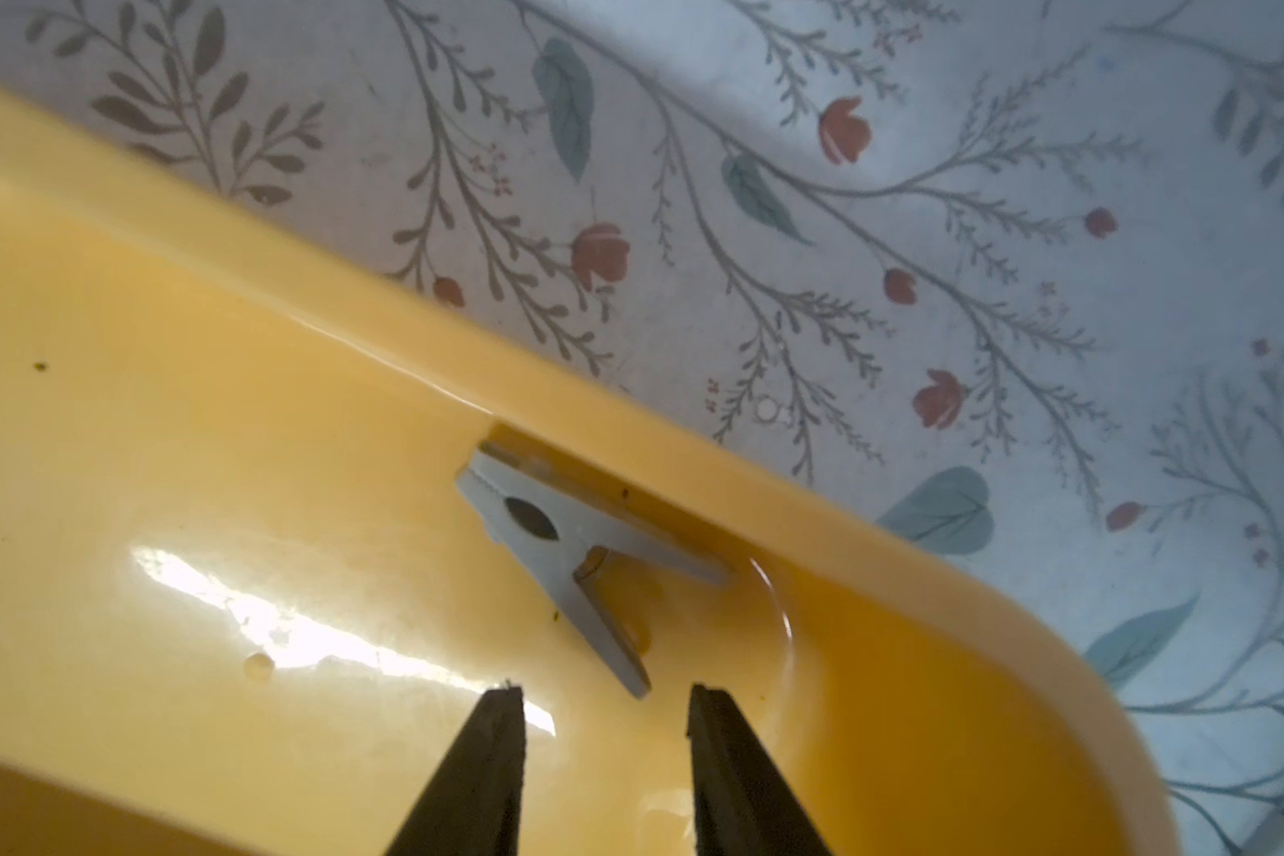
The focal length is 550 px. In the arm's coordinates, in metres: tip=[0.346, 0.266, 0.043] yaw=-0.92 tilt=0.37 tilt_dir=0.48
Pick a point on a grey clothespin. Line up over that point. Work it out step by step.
Grey clothespin: pixel (558, 531)
Going straight down, the gripper lands at: (601, 663)
Gap right in the picture ~ -0.009 m
Gap up in the picture ~ 0.027 m
Picture right, in the arm's axes = (cos(yaw), sin(yaw)) = (cos(-0.92), sin(-0.92)) = (0.606, -0.796)
Picture up, in the arm's axes = (-sin(yaw), cos(yaw)) = (0.796, 0.606)
Move = gap right * picture right + gap up * picture up = -0.009 * (0.606, -0.796) + 0.027 * (0.796, 0.606) = (0.016, 0.024) m
New position = tip + move = (0.346, 0.266) + (0.016, 0.024) = (0.362, 0.290) m
Length of the move = sqrt(0.016**2 + 0.024**2) = 0.029 m
Lined up before moving (within 0.02 m)? 0.029 >= 0.02, so no
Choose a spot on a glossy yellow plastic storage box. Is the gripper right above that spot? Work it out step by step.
Glossy yellow plastic storage box: pixel (179, 610)
Going straight down, the gripper lands at: (601, 663)
Gap right in the picture ~ -0.086 m
Gap up in the picture ~ 0.010 m
Picture right, in the arm's axes = (cos(yaw), sin(yaw)) = (cos(-0.92), sin(-0.92)) = (0.606, -0.796)
Picture up, in the arm's axes = (-sin(yaw), cos(yaw)) = (0.796, 0.606)
Move = gap right * picture right + gap up * picture up = -0.086 * (0.606, -0.796) + 0.010 * (0.796, 0.606) = (-0.044, 0.075) m
New position = tip + move = (0.346, 0.266) + (-0.044, 0.075) = (0.302, 0.341) m
Length of the move = sqrt((-0.044)**2 + 0.075**2) = 0.087 m
Lined up (within 0.02 m)? 0.087 >= 0.02, so no
